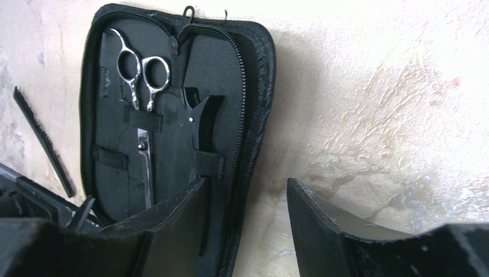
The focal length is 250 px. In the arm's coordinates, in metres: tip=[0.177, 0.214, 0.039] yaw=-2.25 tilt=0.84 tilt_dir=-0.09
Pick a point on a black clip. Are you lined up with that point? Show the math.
Black clip: at (198, 123)
Where the gripper would land if lowered straight down: (268, 174)
Gap right in the picture ~ -0.036 m
Gap up in the picture ~ 0.035 m
Picture right, in the arm's axes = (cos(yaw), sin(yaw)) = (cos(-2.25), sin(-2.25)) = (-0.628, -0.778)
Picture up, in the arm's axes = (-sin(yaw), cos(yaw)) = (0.778, -0.628)
Move = gap right * picture right + gap up * picture up = -0.036 * (-0.628, -0.778) + 0.035 * (0.778, -0.628) = (0.050, 0.006) m
New position = tip + move = (0.177, 0.214) + (0.050, 0.006) = (0.227, 0.220) m
Length of the move = sqrt(0.050**2 + 0.006**2) = 0.050 m
Lined up (within 0.02 m)? 0.050 >= 0.02, so no
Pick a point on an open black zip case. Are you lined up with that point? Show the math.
Open black zip case: at (173, 75)
Where the gripper would land if lowered straight down: (268, 174)
Gap right in the picture ~ -0.074 m
Gap up in the picture ~ 0.070 m
Picture right, in the arm's axes = (cos(yaw), sin(yaw)) = (cos(-2.25), sin(-2.25)) = (-0.628, -0.778)
Picture up, in the arm's axes = (-sin(yaw), cos(yaw)) = (0.778, -0.628)
Move = gap right * picture right + gap up * picture up = -0.074 * (-0.628, -0.778) + 0.070 * (0.778, -0.628) = (0.101, 0.014) m
New position = tip + move = (0.177, 0.214) + (0.101, 0.014) = (0.278, 0.228) m
Length of the move = sqrt(0.101**2 + 0.014**2) = 0.102 m
Lined up (within 0.02 m)? 0.102 >= 0.02, so no
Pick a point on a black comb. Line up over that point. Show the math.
Black comb: at (43, 139)
Where the gripper would land if lowered straight down: (268, 174)
Gap right in the picture ~ -0.325 m
Gap up in the picture ~ 0.004 m
Picture right, in the arm's axes = (cos(yaw), sin(yaw)) = (cos(-2.25), sin(-2.25)) = (-0.628, -0.778)
Picture up, in the arm's axes = (-sin(yaw), cos(yaw)) = (0.778, -0.628)
Move = gap right * picture right + gap up * picture up = -0.325 * (-0.628, -0.778) + 0.004 * (0.778, -0.628) = (0.207, 0.250) m
New position = tip + move = (0.177, 0.214) + (0.207, 0.250) = (0.384, 0.464) m
Length of the move = sqrt(0.207**2 + 0.250**2) = 0.325 m
Already lined up (within 0.02 m)? 0.325 >= 0.02, so no
